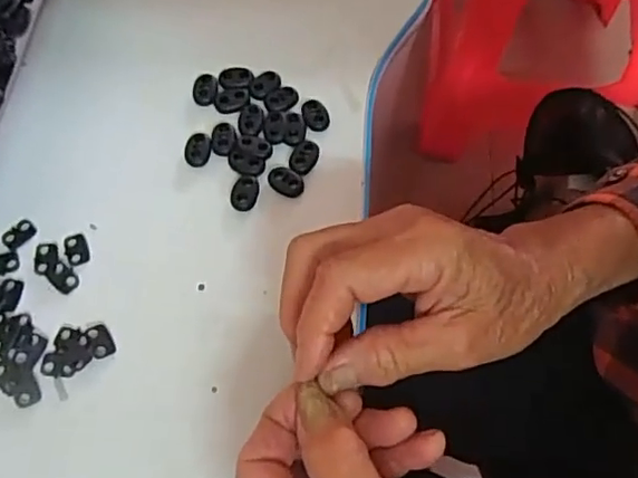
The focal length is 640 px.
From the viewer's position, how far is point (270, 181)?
14.46 inches

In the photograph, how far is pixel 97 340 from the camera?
330 millimetres

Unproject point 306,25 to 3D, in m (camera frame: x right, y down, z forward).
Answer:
(-0.009, -0.143, 0.427)

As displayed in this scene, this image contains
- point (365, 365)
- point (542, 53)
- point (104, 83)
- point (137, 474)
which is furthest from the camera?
point (542, 53)

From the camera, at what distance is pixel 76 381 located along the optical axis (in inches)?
12.64

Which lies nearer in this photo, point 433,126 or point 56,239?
point 56,239

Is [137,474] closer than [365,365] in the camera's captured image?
No

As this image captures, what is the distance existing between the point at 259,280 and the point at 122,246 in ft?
0.263

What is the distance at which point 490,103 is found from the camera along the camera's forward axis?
1027 mm

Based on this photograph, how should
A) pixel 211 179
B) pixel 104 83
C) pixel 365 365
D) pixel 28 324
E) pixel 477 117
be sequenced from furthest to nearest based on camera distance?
1. pixel 477 117
2. pixel 104 83
3. pixel 211 179
4. pixel 28 324
5. pixel 365 365

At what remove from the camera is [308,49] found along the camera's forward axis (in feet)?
1.356

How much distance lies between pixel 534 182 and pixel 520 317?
63.2cm

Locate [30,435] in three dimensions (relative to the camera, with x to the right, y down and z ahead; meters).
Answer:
(-0.140, 0.095, 0.312)

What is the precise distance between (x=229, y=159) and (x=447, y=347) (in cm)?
17.9

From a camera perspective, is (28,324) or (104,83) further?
(104,83)

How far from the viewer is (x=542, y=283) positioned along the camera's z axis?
0.900ft

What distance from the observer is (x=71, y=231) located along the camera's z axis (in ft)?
1.177

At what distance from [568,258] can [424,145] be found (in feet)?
2.727

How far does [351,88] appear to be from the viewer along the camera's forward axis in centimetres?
39.4

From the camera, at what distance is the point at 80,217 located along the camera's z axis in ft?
1.190

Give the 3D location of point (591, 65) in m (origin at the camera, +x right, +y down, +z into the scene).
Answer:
(0.563, -0.358, 1.322)

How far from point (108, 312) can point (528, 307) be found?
0.211 meters

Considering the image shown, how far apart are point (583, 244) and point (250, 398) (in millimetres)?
176
